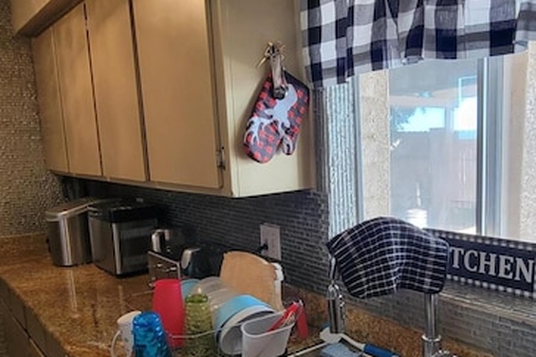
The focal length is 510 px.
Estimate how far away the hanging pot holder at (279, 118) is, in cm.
138.6
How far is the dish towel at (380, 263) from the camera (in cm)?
111.8
